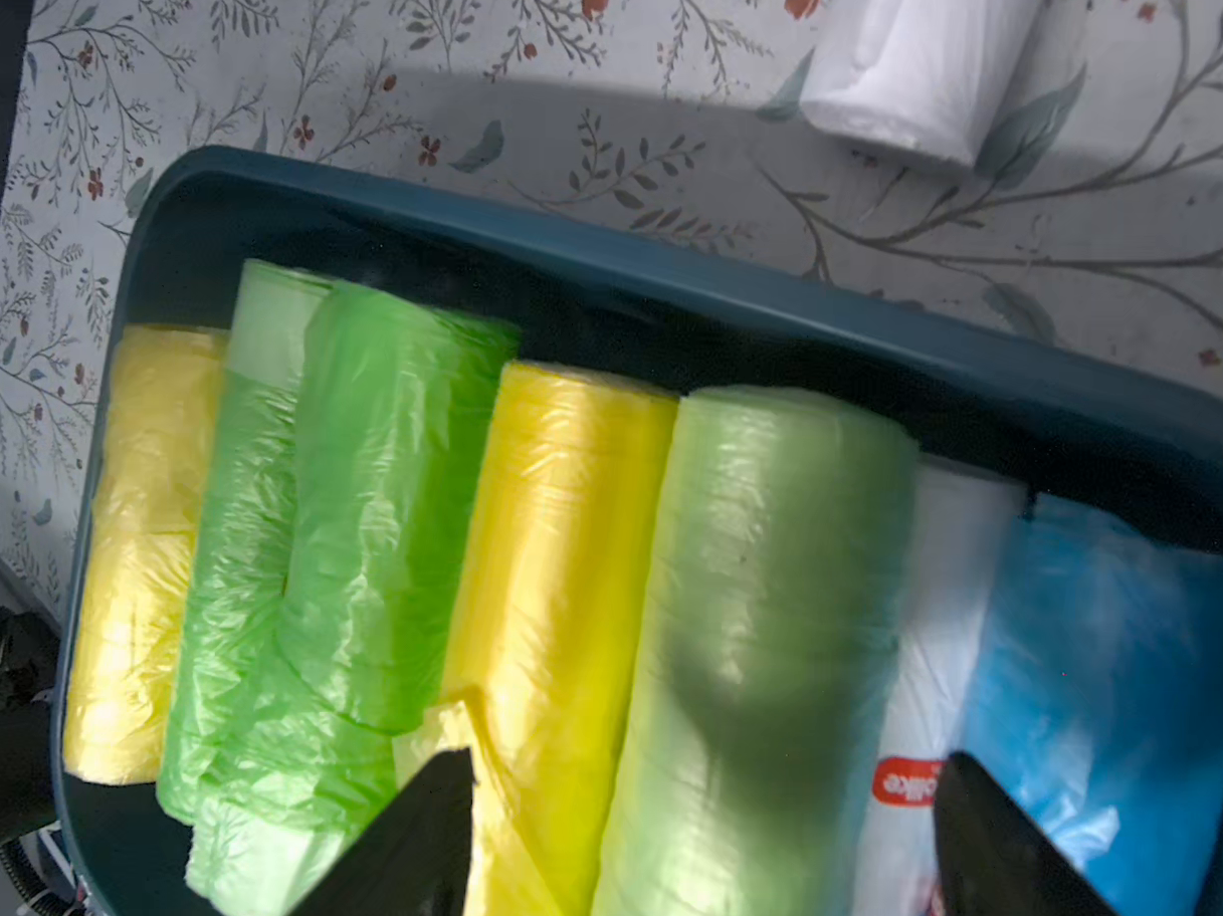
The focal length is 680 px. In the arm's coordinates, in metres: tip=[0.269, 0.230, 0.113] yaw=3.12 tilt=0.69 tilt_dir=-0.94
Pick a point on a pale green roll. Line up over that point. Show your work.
Pale green roll: pixel (766, 598)
Spot straight below the gripper: (758, 749)
Gap right in the image: about 0.001 m
Gap up in the image: about 0.022 m
Image right, in the arm's axes = (cos(yaw), sin(yaw)) = (cos(3.12), sin(3.12)) = (-1.000, 0.022)
Image up, in the arm's axes = (-sin(yaw), cos(yaw)) = (-0.022, -1.000)
Move = gap right * image right + gap up * image up = 0.001 * (-1.000, 0.022) + 0.022 * (-0.022, -1.000) = (-0.001, -0.022) m
New position = tip + move = (0.269, 0.230) + (-0.001, -0.022) = (0.268, 0.208) m
Distance to move = sqrt((-0.001)^2 + (-0.022)^2) = 0.022 m
Lined up already (within 0.02 m)? 0.022 >= 0.02, so no
